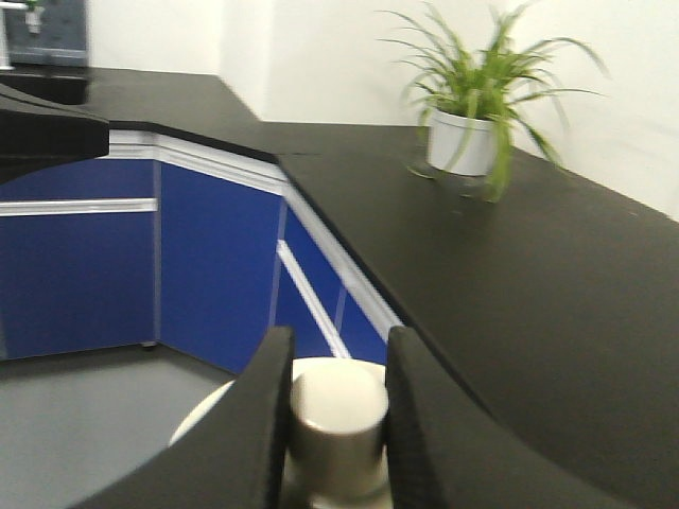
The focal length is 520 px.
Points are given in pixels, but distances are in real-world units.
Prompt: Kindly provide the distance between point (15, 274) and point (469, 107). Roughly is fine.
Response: around 1.2 metres

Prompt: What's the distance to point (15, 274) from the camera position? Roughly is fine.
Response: around 1.3 metres

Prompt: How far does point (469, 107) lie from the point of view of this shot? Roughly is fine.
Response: around 1.1 metres

